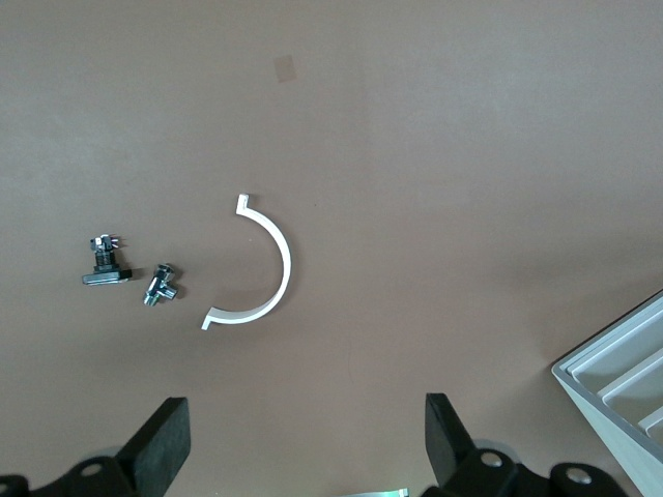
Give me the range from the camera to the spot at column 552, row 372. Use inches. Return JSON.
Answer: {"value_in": 22.9}
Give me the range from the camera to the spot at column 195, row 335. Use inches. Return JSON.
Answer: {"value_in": 22.6}
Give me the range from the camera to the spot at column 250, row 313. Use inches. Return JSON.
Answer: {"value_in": 22.0}
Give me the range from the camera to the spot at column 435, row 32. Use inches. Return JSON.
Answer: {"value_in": 19.4}
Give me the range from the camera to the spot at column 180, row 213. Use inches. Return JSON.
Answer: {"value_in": 21.1}
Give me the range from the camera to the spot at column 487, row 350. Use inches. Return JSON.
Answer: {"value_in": 23.1}
